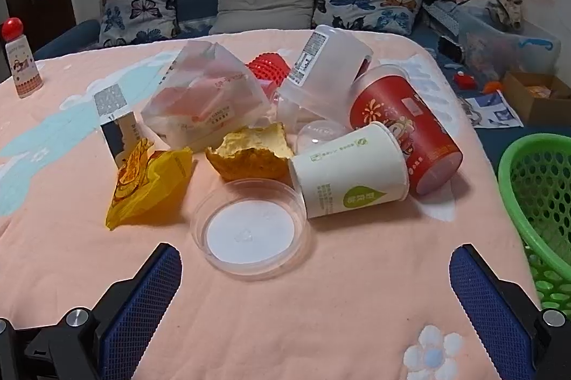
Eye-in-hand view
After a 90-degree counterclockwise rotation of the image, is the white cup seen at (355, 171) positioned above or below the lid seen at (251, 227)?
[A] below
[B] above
B
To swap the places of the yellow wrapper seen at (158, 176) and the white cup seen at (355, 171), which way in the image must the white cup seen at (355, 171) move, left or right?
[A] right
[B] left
B
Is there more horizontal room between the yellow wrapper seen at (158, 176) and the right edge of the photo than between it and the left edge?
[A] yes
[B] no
A
